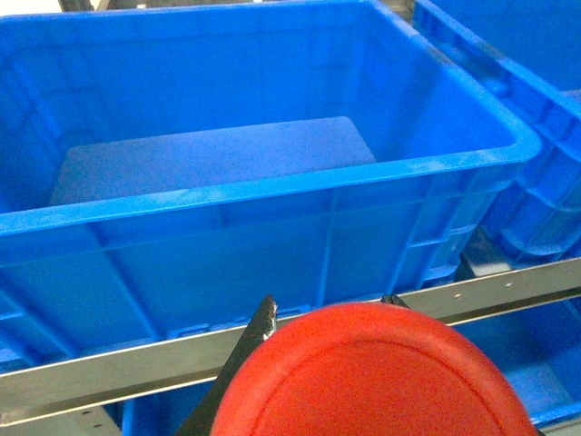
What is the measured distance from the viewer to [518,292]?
373 mm

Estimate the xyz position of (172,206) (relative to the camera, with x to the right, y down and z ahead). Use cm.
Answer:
(-6.3, -1.1, 18.4)

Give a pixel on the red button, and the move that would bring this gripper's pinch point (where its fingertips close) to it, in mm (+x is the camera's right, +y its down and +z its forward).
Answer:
(372, 378), offset (5, 5, -31)

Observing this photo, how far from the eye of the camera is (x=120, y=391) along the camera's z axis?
1.033 feet

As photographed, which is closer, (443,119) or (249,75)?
(443,119)

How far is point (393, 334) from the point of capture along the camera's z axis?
0.075m

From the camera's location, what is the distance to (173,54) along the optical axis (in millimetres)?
420

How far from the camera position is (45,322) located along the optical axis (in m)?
0.238

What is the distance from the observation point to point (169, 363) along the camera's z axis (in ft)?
0.983

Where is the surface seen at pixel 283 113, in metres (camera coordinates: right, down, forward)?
(-0.020, -0.159, 0.508)

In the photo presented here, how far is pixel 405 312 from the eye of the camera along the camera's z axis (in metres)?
0.081

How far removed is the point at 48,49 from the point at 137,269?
320 mm

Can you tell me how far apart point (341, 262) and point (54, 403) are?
26.3cm

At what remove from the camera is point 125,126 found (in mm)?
469

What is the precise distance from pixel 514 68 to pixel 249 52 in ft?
0.932

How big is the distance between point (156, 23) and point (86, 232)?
1.010ft

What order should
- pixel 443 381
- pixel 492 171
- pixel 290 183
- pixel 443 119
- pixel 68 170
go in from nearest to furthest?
pixel 443 381
pixel 290 183
pixel 492 171
pixel 443 119
pixel 68 170

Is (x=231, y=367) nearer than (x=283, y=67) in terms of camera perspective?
Yes
